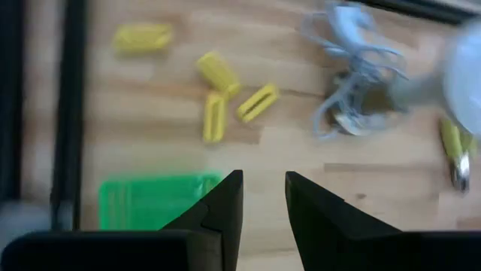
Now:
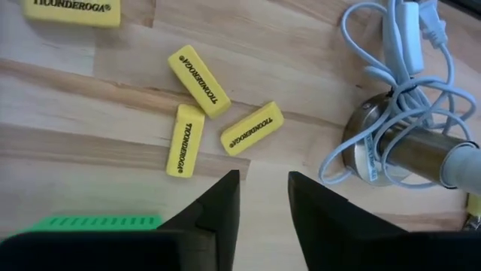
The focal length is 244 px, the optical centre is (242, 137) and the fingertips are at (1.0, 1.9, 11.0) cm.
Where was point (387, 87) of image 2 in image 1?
[347, 64]
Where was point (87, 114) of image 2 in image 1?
[148, 105]
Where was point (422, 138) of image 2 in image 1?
[381, 88]
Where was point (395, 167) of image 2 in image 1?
[372, 117]
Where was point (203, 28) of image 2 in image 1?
[215, 42]
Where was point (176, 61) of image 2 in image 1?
[202, 63]
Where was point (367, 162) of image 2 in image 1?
[347, 118]
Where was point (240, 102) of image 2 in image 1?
[246, 86]
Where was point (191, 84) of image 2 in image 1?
[213, 76]
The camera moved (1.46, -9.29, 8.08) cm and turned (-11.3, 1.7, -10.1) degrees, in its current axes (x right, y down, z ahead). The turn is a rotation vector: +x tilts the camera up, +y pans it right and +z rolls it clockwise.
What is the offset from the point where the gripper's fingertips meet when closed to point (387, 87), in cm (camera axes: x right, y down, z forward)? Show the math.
In image 1: (347, 64)
Lens distortion: small
With the camera's turn undone = (347, 64) rotated by (11.3, -1.7, 10.1) degrees = (362, 30)
Parallax in y = 30 − 87 = -57 px
Pixels from centre = 30 − 137 = -107 px
Depth = (focal length × move down − pixels from centre × move ahead) ÷ parallax = (244 × (-9.29) − (-107) × 8.08) ÷ (-57) = (-2266.76 − (-864.56)) ÷ (-57) = -1402.2 ÷ (-57) = 24.6 cm
Right of the camera ≈ 14.8 cm
Down from the camera ≈ -5.1 cm
From the fingertips = (right, down, depth) − fingertips = (14.8, -5.1, 24.6) − (1.0, 1.9, 11.0) = (13.8, -7.0, 13.6) cm
Would the fingertips close on that exact spot? no
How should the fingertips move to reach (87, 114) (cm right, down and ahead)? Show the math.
In image 1: (148, 105)
Lens distortion: small
With the camera's turn undone = (148, 105) rotated by (11.3, -1.7, 10.1) degrees = (146, 35)
Parallax in y = 35 − 114 = -79 px
Pixels from centre = 35 − 137 = -102 px
Depth = (focal length × move down − pixels from centre × move ahead) ÷ parallax = (244 × (-9.29) − (-102) × 8.08) ÷ (-79) = (-2266.76 − (-824.16)) ÷ (-79) = -1442.6 ÷ (-79) = 18.3 cm
Right of the camera = (x − centre x) × depth ÷ focal length = (87 − 242) × 18.3 ÷ 244 = -11.6 cm
Down from the camera = (y − centre y) × depth ÷ focal length = (114 − 137) × 18.3 ÷ 244 = -1.7 cm
From the fingertips = (right, down, depth) − fingertips = (-11.6, -1.7, 18.3) − (1.0, 1.9, 11.0) = (-12.6, -3.6, 7.3) cm
Would the fingertips close on that exact spot? no
